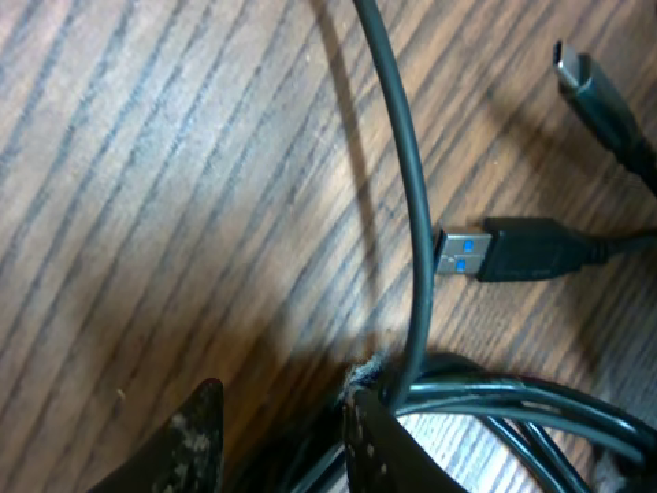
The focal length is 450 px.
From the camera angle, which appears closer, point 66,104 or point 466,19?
point 66,104

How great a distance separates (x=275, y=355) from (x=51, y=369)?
2.06 inches

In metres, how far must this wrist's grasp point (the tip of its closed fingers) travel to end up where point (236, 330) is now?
0.023

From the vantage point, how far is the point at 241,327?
108 mm

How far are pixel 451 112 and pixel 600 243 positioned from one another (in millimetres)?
55

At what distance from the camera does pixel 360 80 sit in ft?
0.373

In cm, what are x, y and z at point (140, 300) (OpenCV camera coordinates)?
(-4.4, 1.3, 10.1)

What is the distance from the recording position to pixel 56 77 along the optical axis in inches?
3.75

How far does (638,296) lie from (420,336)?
2.96 inches

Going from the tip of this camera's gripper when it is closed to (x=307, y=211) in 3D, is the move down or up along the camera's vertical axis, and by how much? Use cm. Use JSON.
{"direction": "up", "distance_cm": 4.3}

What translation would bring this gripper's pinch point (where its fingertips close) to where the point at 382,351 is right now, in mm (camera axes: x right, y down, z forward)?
(23, -7, 23)

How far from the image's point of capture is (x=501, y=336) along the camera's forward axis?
0.127 meters

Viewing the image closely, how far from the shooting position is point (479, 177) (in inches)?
4.85

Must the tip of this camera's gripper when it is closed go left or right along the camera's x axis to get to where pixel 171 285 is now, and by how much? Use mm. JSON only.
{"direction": "left", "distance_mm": 28}

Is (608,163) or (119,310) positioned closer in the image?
(119,310)

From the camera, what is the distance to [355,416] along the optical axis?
0.084 metres

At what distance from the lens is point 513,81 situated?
125 millimetres

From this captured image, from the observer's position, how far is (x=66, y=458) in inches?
3.86

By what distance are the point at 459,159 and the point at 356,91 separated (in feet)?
0.108

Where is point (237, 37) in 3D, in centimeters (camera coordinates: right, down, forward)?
(-2.2, -5.0, 10.5)

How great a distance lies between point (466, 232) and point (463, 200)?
11 mm

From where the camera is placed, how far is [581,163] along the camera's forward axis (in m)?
0.131

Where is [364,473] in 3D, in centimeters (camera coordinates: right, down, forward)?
(0.6, 3.9, 7.6)
